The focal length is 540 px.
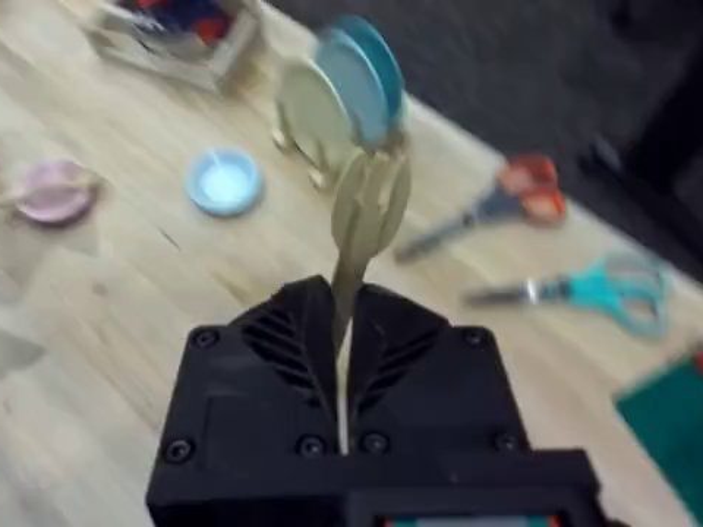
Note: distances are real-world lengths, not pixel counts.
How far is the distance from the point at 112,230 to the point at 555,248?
18.30 inches

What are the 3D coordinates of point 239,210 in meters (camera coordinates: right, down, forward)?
(-0.119, -0.057, 0.565)

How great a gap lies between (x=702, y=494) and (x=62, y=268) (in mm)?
626

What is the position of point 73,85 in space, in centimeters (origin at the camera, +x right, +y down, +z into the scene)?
(-33.9, -21.8, 64.2)

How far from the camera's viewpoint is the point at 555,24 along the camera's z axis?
6.089ft

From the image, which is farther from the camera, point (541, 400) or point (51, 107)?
point (51, 107)

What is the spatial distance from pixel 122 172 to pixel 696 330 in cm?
61.6

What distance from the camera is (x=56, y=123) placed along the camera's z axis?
61.8 cm

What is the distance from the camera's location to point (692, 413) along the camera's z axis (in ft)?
1.609

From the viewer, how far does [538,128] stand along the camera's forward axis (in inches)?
65.98

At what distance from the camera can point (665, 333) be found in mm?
525

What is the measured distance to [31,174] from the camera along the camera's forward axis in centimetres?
57.7

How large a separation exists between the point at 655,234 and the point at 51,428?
1.551m

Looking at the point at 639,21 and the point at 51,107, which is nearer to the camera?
the point at 51,107

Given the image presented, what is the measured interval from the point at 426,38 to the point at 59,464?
5.652ft

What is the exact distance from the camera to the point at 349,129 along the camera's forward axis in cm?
51.0

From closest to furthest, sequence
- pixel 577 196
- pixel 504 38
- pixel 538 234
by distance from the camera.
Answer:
pixel 538 234 → pixel 577 196 → pixel 504 38

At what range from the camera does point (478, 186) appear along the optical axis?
1.935ft

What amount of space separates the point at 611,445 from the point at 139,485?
410mm

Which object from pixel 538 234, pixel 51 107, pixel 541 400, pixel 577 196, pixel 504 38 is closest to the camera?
pixel 541 400

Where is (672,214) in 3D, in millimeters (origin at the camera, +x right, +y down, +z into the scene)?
(877, -135, 1485)

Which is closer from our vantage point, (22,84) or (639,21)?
(22,84)

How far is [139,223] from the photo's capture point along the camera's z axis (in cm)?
56.4
